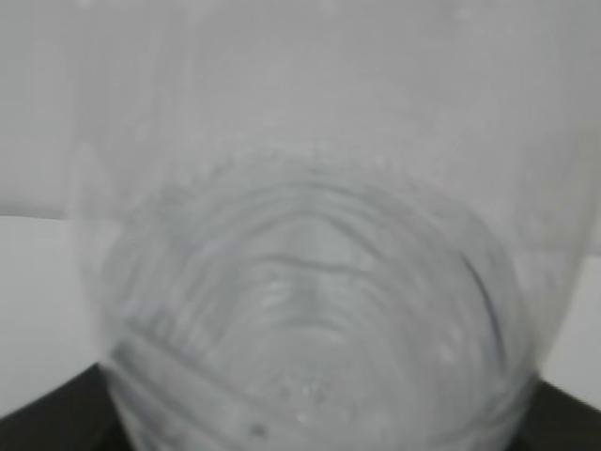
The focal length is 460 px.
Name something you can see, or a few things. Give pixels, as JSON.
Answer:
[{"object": "clear ribbed bottle", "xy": [310, 311]}]

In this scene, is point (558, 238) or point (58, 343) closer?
point (58, 343)

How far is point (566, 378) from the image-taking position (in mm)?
315

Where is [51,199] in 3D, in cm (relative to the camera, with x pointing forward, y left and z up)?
(43.7, 23.7, 0.8)

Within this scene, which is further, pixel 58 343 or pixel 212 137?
pixel 212 137

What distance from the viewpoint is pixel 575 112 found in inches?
15.33

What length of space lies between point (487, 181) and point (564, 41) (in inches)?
4.89

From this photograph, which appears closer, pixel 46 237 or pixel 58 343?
pixel 58 343

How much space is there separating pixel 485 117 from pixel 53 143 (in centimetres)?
37.3

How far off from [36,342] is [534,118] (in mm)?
424

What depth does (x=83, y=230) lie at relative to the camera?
42.5 centimetres

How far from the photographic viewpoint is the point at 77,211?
435 millimetres

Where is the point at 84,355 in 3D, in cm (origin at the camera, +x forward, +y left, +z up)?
(31.7, 14.9, -10.1)

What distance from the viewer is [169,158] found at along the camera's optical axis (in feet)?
1.338

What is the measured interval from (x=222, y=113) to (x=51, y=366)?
22.9 centimetres

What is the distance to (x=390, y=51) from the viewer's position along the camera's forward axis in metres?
0.376

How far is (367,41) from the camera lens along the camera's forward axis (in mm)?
373

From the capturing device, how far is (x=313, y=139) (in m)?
0.400
